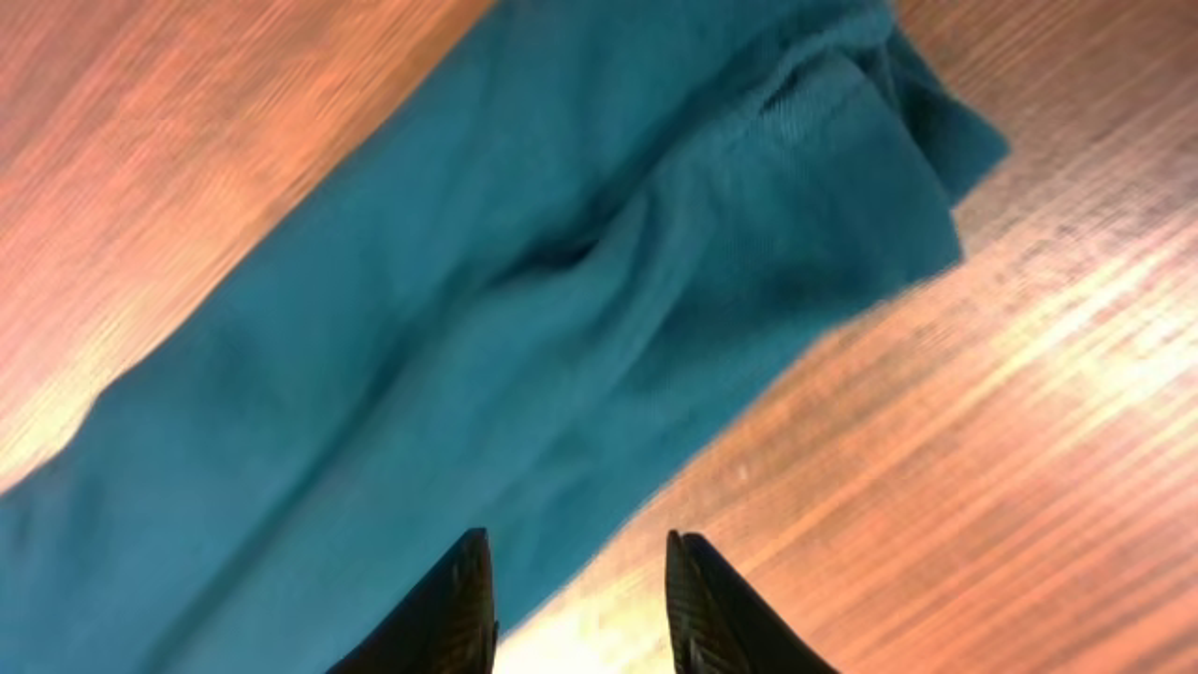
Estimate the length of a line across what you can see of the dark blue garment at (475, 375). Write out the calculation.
Actual size ≈ 15.1 cm
Opposite edges: (319, 185), (607, 535)
Apparent size = √((607 - 319)² + (535 - 185)²) = 453 px
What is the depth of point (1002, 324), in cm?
19.1
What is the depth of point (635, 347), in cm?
19.4
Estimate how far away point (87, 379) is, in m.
0.214
